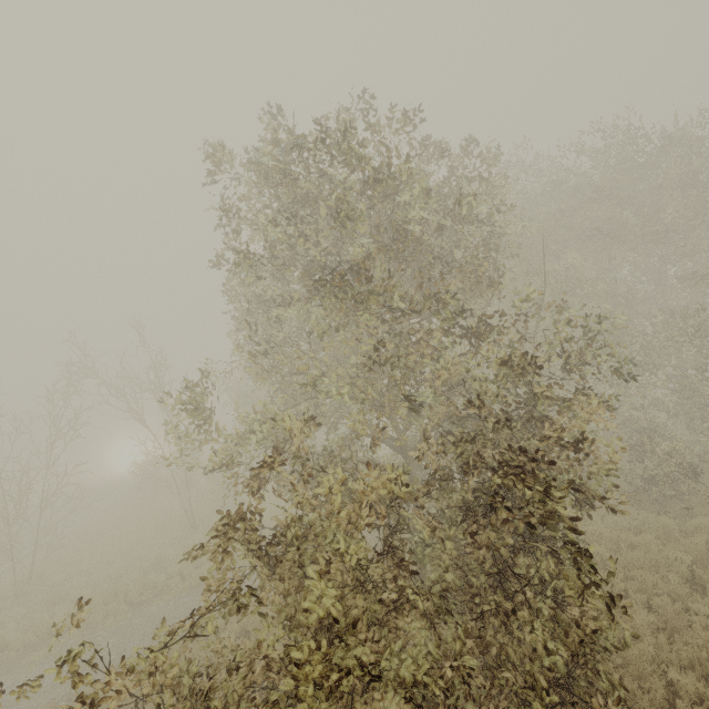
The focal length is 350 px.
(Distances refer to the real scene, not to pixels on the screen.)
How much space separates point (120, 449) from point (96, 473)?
20703 mm

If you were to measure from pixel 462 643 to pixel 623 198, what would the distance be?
1765 cm

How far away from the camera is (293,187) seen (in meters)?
6.29

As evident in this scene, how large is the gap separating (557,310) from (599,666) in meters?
5.55

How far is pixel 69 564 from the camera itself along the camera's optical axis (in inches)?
675

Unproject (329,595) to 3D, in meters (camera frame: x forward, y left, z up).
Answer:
(3.15, 0.22, -2.14)

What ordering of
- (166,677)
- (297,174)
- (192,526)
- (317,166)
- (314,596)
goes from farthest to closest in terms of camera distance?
(192,526)
(317,166)
(297,174)
(166,677)
(314,596)

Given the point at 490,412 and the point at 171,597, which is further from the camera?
the point at 171,597

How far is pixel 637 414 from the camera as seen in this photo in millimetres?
14164

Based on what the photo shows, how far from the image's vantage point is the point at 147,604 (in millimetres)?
12781

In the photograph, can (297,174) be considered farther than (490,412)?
No

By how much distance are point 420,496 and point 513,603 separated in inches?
64.6

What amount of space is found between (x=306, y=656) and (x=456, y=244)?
7823mm

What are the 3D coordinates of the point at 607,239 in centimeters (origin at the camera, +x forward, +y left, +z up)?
(1537, -1097, 497)

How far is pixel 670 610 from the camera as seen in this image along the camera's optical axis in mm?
7789

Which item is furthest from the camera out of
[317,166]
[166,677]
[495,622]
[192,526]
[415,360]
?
[192,526]

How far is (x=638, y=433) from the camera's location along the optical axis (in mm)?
14852

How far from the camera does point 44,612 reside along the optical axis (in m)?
12.6

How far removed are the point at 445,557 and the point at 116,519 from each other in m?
24.9

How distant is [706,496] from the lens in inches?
495

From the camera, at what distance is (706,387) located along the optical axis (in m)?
13.1

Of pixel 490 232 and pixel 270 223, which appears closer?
pixel 270 223

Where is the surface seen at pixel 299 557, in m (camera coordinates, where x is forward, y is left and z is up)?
(4.31, 0.67, -2.47)
